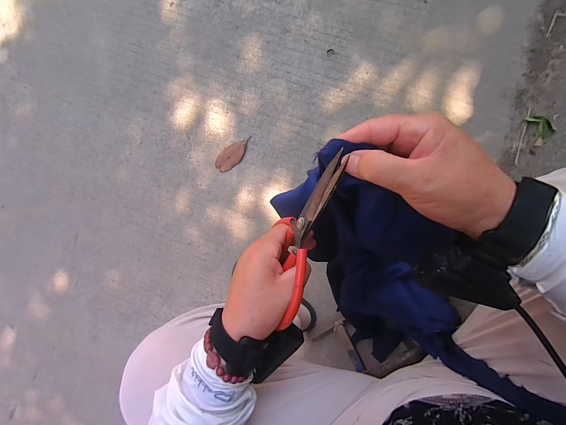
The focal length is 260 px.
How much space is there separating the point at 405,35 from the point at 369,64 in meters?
0.115

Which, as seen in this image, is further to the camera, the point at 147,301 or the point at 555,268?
the point at 147,301

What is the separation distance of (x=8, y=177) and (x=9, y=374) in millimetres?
716

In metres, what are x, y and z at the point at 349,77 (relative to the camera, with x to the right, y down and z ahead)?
(0.185, -0.373, 0.716)

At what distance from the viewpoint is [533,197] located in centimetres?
17.2

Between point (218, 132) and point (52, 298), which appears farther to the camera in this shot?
point (52, 298)

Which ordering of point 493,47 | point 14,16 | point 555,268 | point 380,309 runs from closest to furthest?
point 555,268 < point 380,309 < point 493,47 < point 14,16

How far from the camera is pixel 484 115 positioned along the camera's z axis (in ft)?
2.231

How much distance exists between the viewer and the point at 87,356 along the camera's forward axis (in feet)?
2.929

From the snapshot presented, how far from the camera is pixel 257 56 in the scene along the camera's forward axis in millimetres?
750

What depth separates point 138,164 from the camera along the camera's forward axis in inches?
32.53

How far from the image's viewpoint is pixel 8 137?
90.4 centimetres

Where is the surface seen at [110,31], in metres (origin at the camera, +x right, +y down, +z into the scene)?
(-0.556, -0.583, 0.830)

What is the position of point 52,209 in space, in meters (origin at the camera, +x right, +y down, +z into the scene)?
(-0.784, -0.010, 0.881)

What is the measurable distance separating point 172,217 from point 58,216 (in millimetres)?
430

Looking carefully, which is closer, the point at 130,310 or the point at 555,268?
the point at 555,268

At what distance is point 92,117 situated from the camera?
0.849 meters

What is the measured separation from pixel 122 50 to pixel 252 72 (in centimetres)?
44.0

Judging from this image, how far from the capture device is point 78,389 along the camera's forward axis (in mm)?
907

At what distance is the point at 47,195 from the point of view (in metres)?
0.883

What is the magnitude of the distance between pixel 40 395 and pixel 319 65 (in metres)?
1.465

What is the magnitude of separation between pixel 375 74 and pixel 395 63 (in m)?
0.057

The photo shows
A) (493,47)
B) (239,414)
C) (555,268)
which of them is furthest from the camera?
(493,47)
